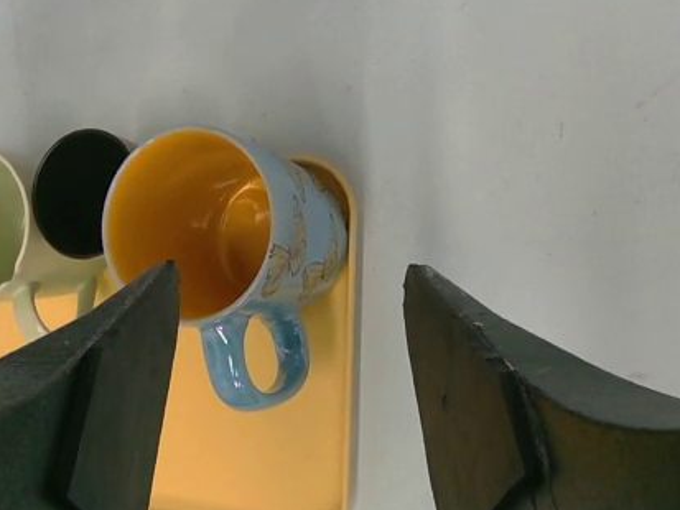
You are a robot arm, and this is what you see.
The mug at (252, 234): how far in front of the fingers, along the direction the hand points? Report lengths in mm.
In the gripper's forward direction, the gap from the tips to the mug at (252, 234) measures 145 mm.
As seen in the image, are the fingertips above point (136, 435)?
Yes.
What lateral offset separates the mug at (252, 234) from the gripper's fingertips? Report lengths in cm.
The left/right gap between the gripper fingers and the mug at (252, 234) measures 2.4 cm to the left.
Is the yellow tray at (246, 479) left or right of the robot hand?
To bring the tool in line with the yellow tray at (246, 479), nudge it left.
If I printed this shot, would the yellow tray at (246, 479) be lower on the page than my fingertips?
Yes.
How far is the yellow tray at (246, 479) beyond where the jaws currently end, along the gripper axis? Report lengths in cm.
Along where the gripper points, the separation between its tips and the yellow tray at (246, 479) is 3.0 cm.
